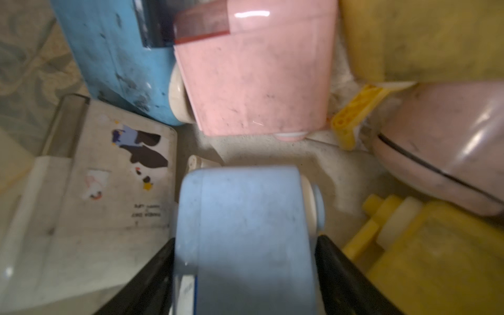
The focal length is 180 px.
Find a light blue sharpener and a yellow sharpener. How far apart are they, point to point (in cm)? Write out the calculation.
Light blue sharpener: at (246, 218), depth ≈ 7.7 cm
Yellow sharpener: at (436, 259), depth ≈ 7.6 cm
Difference in the image plane ≈ 8.4 cm
Depth difference = 7.7 - 7.6 = 0.1 cm
Distance = √(difference in the image plane² + depth difference²) = √(8.4² + 0.1²) = 8.4 cm
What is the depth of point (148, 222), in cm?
9.4
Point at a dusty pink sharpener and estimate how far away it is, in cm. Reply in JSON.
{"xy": [441, 147], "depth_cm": 8.2}
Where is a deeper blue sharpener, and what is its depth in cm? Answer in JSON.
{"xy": [117, 59], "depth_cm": 9.6}
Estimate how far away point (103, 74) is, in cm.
10.2
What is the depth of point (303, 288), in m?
0.069
